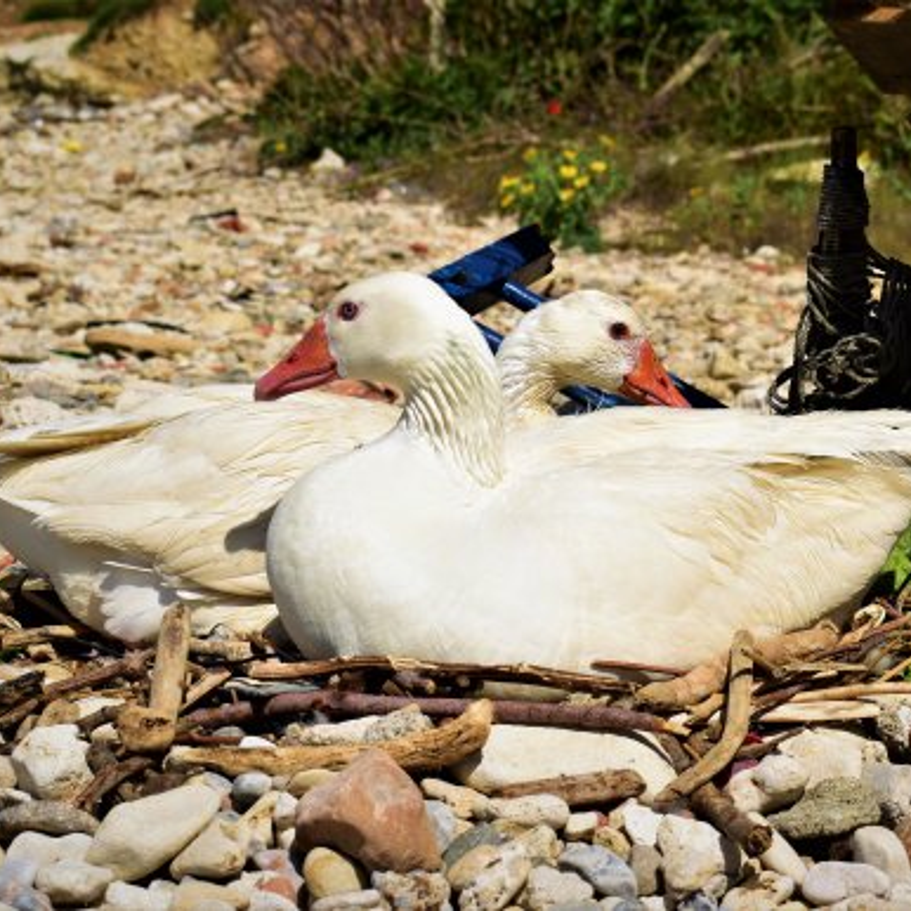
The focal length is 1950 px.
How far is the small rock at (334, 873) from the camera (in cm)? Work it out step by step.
Endpoints: (305, 884), (365, 884)
True span ≈ 11.7 cm
Apparent span = 365 − 305 = 60 px
Depth = focal length × true span / apparent span = 1950 × 11.7 / 60 = 380.2 cm
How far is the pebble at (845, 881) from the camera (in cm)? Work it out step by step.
Endpoints: (800, 891), (887, 876)
True span ≈ 17.7 cm
Apparent span = √((887 − 800)² + (891 − 876)²) = 88 px
Depth = focal length × true span / apparent span = 1950 × 17.7 / 88 = 392.2 cm
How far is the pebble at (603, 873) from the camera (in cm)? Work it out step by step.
Endpoints: (568, 844), (638, 895)
True span ≈ 17.2 cm
Apparent span = √((638 − 568)² + (895 − 844)²) = 87 px
Depth = focal length × true span / apparent span = 1950 × 17.2 / 87 = 385.5 cm
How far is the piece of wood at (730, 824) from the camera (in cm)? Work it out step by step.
Endpoints: (695, 790), (769, 848)
True span ≈ 19.1 cm
Apparent span = √((769 − 695)² + (848 − 790)²) = 94 px
Depth = focal length × true span / apparent span = 1950 × 19.1 / 94 = 396.2 cm
